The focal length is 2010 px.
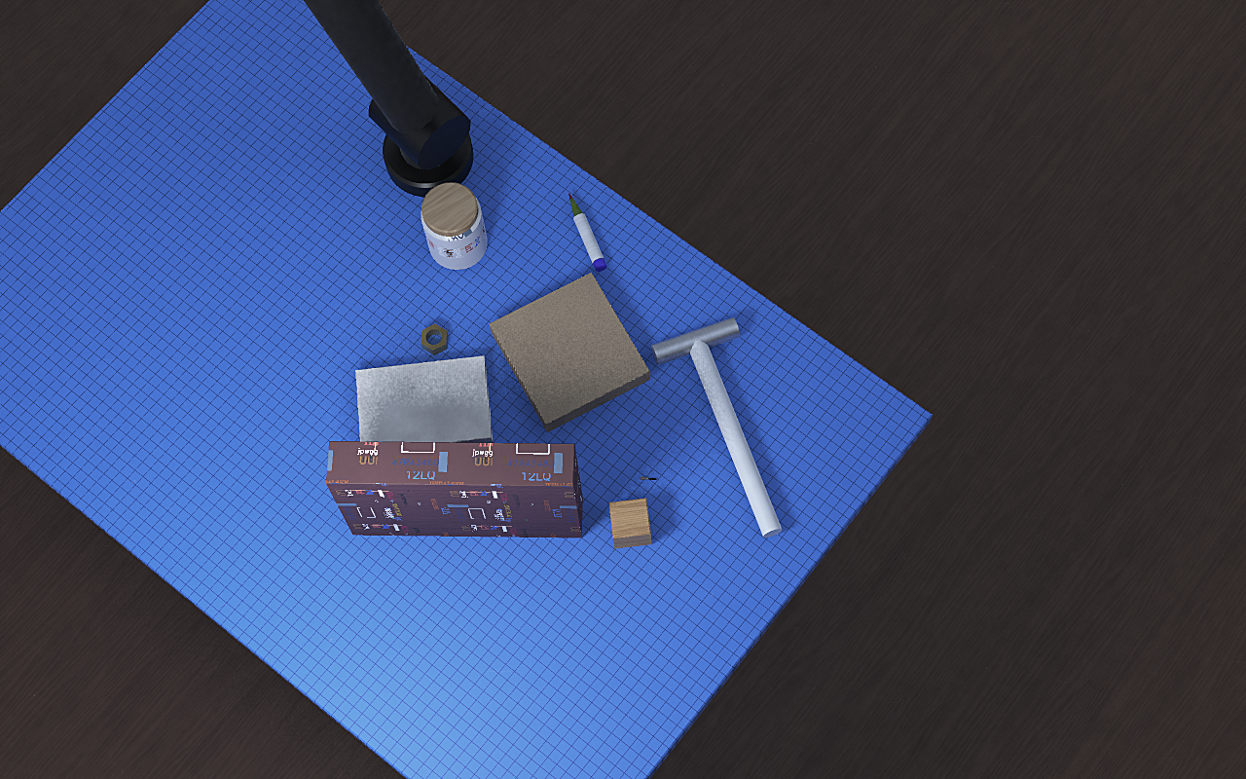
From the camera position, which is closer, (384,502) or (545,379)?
(384,502)

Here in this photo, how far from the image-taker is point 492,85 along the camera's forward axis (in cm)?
341.7

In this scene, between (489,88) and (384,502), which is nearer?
(384,502)

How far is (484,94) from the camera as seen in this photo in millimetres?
3411

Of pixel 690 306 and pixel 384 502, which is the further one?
pixel 690 306

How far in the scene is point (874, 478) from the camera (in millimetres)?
2478

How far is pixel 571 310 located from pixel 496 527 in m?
0.303

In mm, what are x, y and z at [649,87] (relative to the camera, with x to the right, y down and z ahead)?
(45, -513, 3407)

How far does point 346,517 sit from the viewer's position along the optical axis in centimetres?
240.3

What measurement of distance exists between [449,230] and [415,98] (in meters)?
0.170

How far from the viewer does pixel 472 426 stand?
2.489 m

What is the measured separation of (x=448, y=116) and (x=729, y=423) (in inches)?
20.47

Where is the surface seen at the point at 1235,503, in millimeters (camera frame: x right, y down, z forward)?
(950, 177, 3111)

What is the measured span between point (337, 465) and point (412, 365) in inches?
10.49

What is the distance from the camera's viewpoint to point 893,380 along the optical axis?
320.1 centimetres

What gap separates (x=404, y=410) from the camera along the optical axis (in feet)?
8.201

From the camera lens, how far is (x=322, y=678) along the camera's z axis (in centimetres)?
240.7

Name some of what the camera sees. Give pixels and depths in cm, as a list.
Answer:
- block (630, 523): 241.8 cm
- box (425, 402): 250.3 cm
